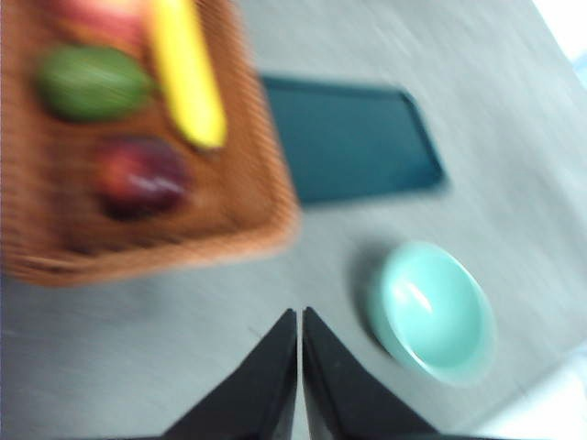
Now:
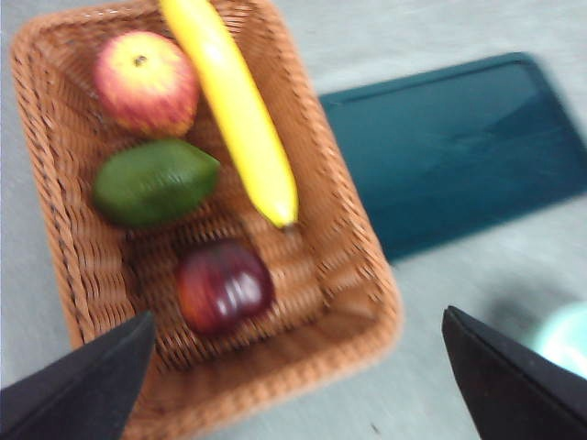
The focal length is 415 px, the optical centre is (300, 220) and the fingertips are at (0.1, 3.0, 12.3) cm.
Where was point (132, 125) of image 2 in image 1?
[79, 28]
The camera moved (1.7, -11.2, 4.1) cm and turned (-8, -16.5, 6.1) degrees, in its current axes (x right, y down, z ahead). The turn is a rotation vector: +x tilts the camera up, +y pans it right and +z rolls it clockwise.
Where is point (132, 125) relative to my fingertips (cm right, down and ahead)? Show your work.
Match in image 1: (79, 28)
Lens distortion: small
With the camera's turn undone = (79, 28) rotated by (8, 16.5, -6.1) degrees = (185, -3)
Shift in y = -3 - 125 = -128 px
Pixels from centre = -3 - 220 = -223 px
Depth = (focal length * move down - pixels from centre * move ahead) / shift = (415 * (-11.2) - (-223) * 4.1) / (-128) = (-4648 - (-914.3)) / (-128) = -3733.7 / (-128) = 29.2 cm
Right of the camera = (x - centre x) * depth / focal length = (132 - 300) * 29.2 / 415 = -11.8 cm
Down from the camera = (y - centre y) * depth / focal length = (125 - 220) * 29.2 / 415 = -6.7 cm
From the fingertips = (right, down, depth) - fingertips = (-11.8, -6.7, 29.2) - (0.1, 3.0, 12.3) = (-11.9, -9.7, 16.9) cm
Between the fingers? no
